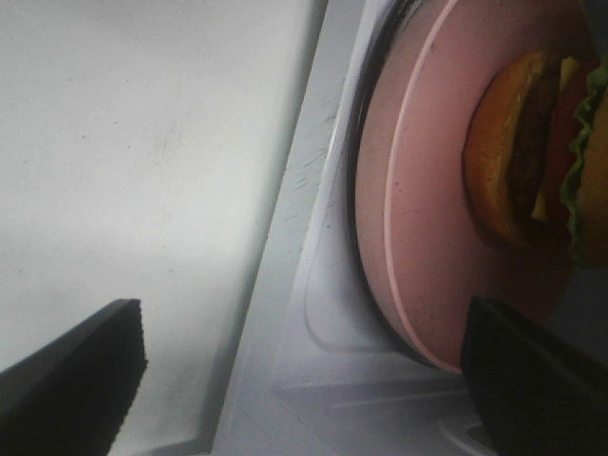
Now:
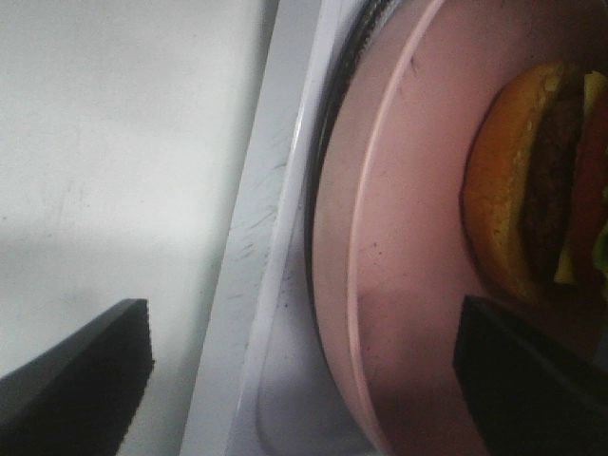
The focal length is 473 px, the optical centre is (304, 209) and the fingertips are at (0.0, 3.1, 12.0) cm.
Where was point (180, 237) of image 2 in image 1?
[247, 175]
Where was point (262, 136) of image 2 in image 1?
[314, 97]
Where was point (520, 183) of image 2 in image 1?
[509, 142]
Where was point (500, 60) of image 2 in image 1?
[498, 46]
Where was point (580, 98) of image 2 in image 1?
[558, 77]
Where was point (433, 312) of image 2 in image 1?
[439, 242]
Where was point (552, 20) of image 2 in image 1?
[540, 17]
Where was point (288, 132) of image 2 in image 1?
[336, 93]
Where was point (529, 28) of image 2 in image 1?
[522, 22]
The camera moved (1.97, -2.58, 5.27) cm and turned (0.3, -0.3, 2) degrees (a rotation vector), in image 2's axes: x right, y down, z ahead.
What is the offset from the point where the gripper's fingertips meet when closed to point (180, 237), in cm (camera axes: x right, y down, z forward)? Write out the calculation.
Match in image 1: (247, 175)
Lens distortion: small
With the camera's turn undone = (247, 175) rotated by (-0.3, 0.3, -2) degrees = (248, 179)
Disparity in x = 248 − 180 = 68 px
Pixels from centre = 248 − 304 = -56 px
Depth = (focal length × move right − pixels from centre × move ahead) / disparity = (473 × 1.97 − (-56) × 5.27) / 68 = (931.81 − (-295.12)) / 68 = 1226.93 / 68 = 18.0 cm
Right of the camera = (x − centre x) × depth / focal length = (180 − 304) × 18.0 / 473 = -4.7 cm
Down from the camera = (y − centre y) × depth / focal length = (237 − 209) × 18.0 / 473 = 1.1 cm
Offset = (right, down, depth) − fingertips = (-4.7, 1.1, 18.0) − (0.0, 3.1, 12.0) = (-4.7, -2.0, 6.0) cm
Between the fingers? no
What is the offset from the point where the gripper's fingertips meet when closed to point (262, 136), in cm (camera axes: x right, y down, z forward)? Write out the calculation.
Match in image 1: (314, 97)
Lens distortion: small
With the camera's turn undone = (314, 97) rotated by (-0.3, 0.3, -2) degrees = (313, 99)
Disparity in x = 313 − 262 = 51 px
Pixels from centre = 313 − 304 = 9 px
Depth = (focal length × move right − pixels from centre × move ahead) / disparity = (473 × 1.97 − 9 × 5.27) / 51 = (931.81 − 47.43) / 51 = 884.38 / 51 = 17.3 cm
Right of the camera = (x − centre x) × depth / focal length = (262 − 304) × 17.3 / 473 = -1.5 cm
Down from the camera = (y − centre y) × depth / focal length = (136 − 209) × 17.3 / 473 = -2.7 cm
Offset = (right, down, depth) − fingertips = (-1.5, -2.7, 17.3) − (0.0, 3.1, 12.0) = (-1.5, -5.8, 5.3) cm
Between the fingers? no
